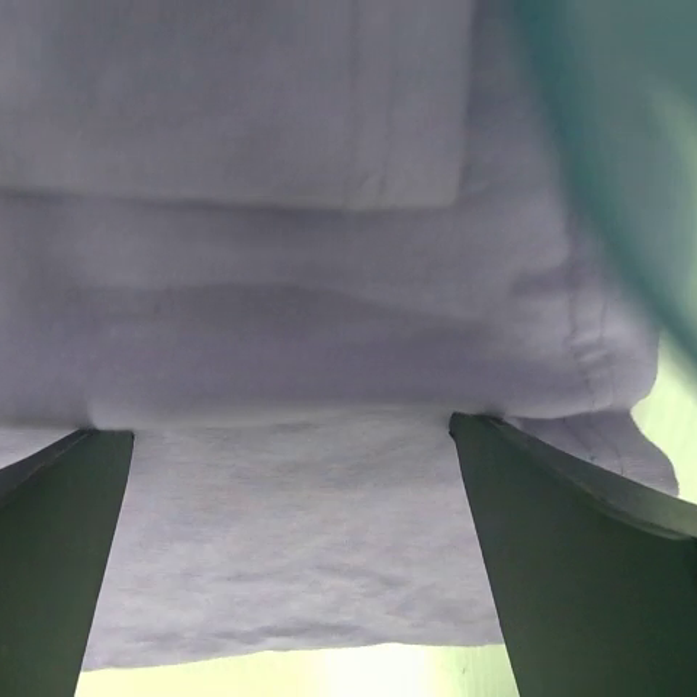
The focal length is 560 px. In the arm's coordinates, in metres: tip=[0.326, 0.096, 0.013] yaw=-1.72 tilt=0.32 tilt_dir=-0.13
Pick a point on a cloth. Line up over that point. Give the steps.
Cloth: pixel (265, 238)
Spot straight below the gripper: (296, 425)
Gap right in the image ~ -0.006 m
Gap up in the image ~ 0.057 m
Image right, in the arm's axes = (cos(yaw), sin(yaw)) = (cos(-1.72), sin(-1.72)) = (-0.149, -0.989)
Image up, in the arm's axes = (-sin(yaw), cos(yaw)) = (0.989, -0.149)
Move = gap right * image right + gap up * image up = -0.006 * (-0.149, -0.989) + 0.057 * (0.989, -0.149) = (0.057, -0.003) m
Goal = tip + move = (0.326, 0.096) + (0.057, -0.003) = (0.383, 0.093) m
Distance to move = sqrt(0.057**2 + (-0.003)**2) = 0.057 m
Lined up before the move (within 0.02 m)? 0.057 >= 0.02, so no
